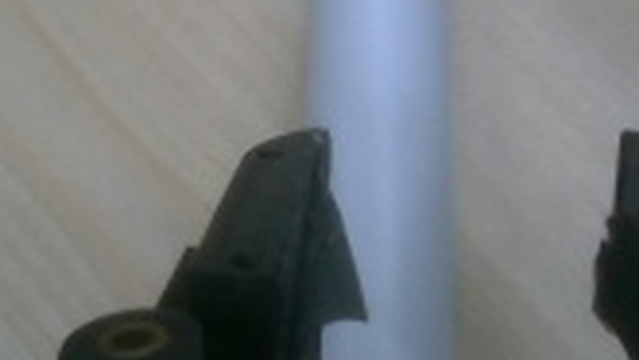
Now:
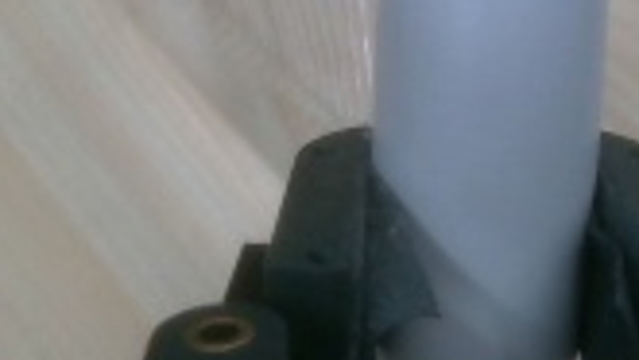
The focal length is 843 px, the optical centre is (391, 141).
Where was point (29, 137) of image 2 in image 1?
out of view
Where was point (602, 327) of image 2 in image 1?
on the gripper
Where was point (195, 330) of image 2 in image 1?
on the gripper
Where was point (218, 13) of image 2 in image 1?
out of view
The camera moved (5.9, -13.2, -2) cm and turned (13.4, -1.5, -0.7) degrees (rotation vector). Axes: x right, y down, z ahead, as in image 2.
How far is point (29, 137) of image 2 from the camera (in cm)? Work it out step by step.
Same point in image 1: out of view, so can't triangulate
Depth ≈ 25.0 cm
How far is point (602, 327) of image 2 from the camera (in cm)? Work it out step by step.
Same point in image 1: it moves with the camera, so can't triangulate
Depth ≈ 8.7 cm
